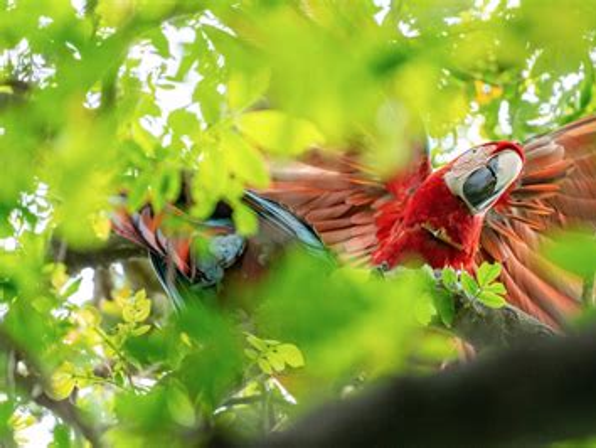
Range to the green leaf near (278,132)? Roughly is fine. 1.7 meters
Range to the point at (531,300)? Roughly is fine. 2.6 meters
Range to the point at (167,174)? Roughly is fine. 1.9 meters
Range to the point at (248,59)? Roughly is fine. 1.6 meters
